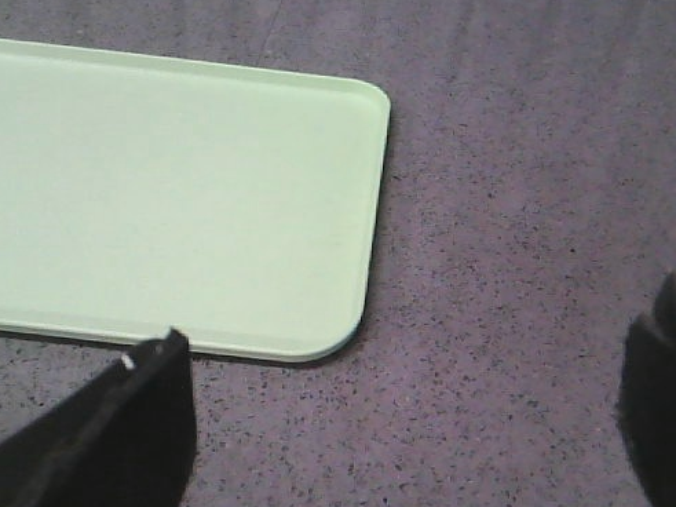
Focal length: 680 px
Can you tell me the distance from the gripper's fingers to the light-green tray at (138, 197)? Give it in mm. about 344mm
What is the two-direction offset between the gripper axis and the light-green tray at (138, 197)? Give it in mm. left by 159mm / down by 78mm
